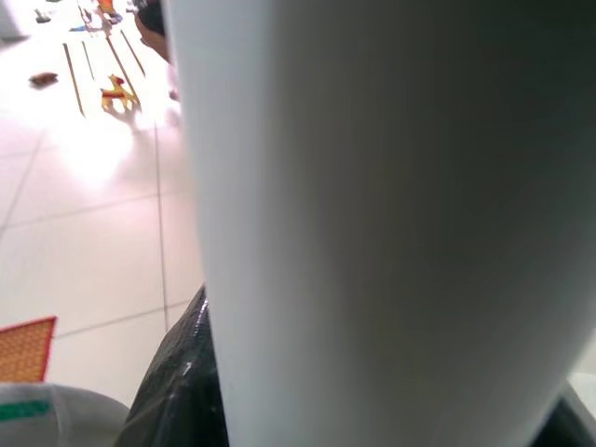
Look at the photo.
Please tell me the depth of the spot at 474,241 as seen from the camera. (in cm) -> 5.2 cm
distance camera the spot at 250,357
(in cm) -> 6.2 cm
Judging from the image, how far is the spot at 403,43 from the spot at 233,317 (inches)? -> 1.9 in
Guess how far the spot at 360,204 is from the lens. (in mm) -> 52 mm
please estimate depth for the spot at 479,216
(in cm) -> 5.1 cm
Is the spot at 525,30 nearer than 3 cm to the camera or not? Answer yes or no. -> no
